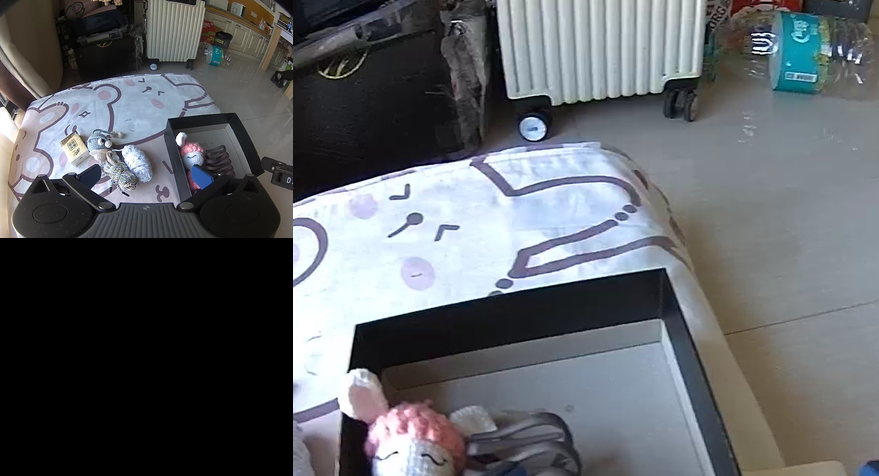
- the black box seen at (688, 354) range from camera: 11 inches.
- point (850, 359) range from camera: 21 inches.
- point (687, 348) range from camera: 11 inches.
- point (447, 205) range from camera: 20 inches.
- point (735, 209) range from camera: 29 inches.
- point (658, 139) range from camera: 36 inches.
